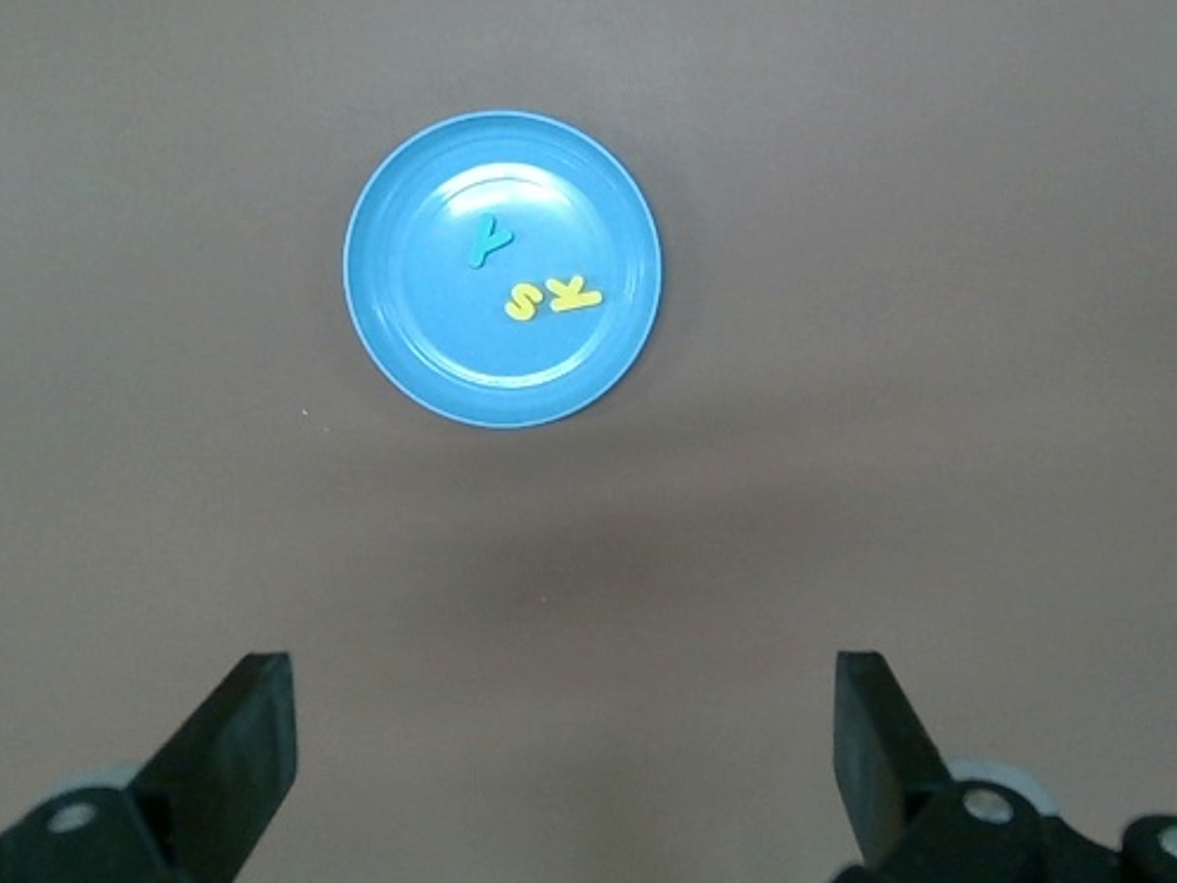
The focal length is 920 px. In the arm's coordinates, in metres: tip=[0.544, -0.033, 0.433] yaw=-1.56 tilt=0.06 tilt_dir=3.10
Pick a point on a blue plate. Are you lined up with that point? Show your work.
Blue plate: at (500, 242)
Spot straight below the gripper: (612, 323)
Error right in the image ≈ -0.070 m
Error up in the image ≈ 0.052 m
Image right, in the arm's axes = (cos(yaw), sin(yaw)) = (cos(-1.56), sin(-1.56)) = (0.011, -1.000)
Image up, in the arm's axes = (-sin(yaw), cos(yaw)) = (1.000, 0.011)
Move = error right × image right + error up × image up = -0.070 × (0.011, -1.000) + 0.052 × (1.000, 0.011) = (0.051, 0.071) m
Goal = tip + move = (0.544, -0.033) + (0.051, 0.071) = (0.595, 0.038) m
Distance to move = √(0.051² + 0.071²) = 0.087 m
Lined up (within 0.02 m)? 0.087 ≥ 0.02, so no
